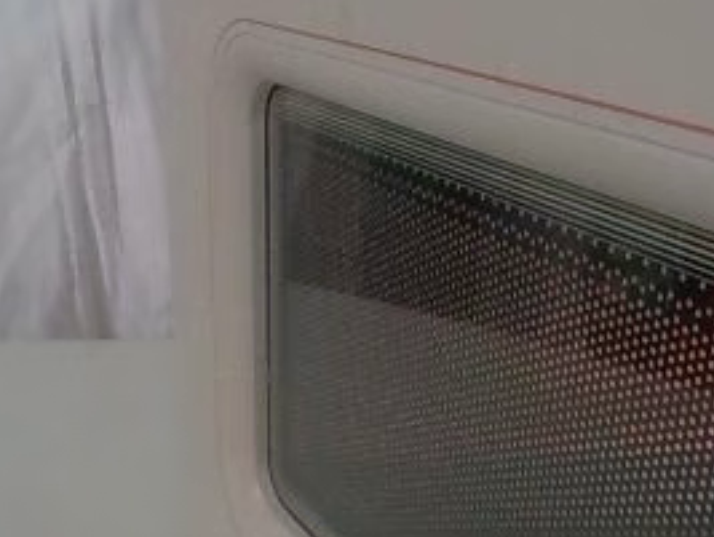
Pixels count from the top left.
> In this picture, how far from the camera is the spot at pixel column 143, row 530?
Somewhere near 43.9 cm.
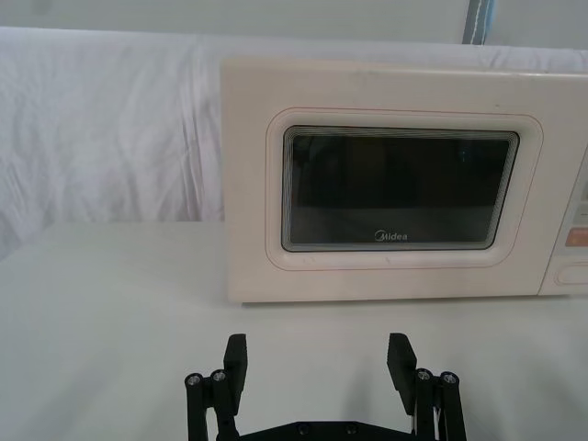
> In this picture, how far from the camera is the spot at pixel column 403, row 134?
Somewhere near 33.0 cm.
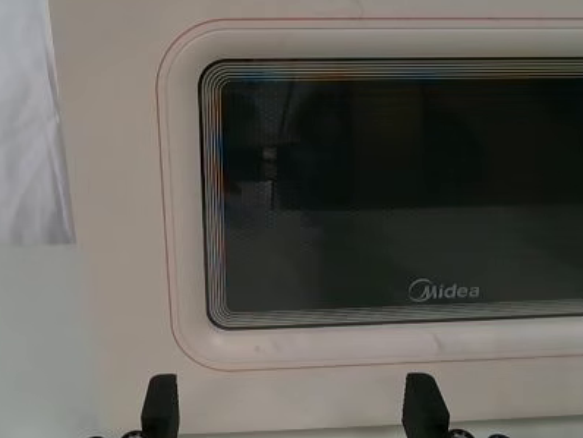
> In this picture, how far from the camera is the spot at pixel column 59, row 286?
Somewhere near 46.2 cm.
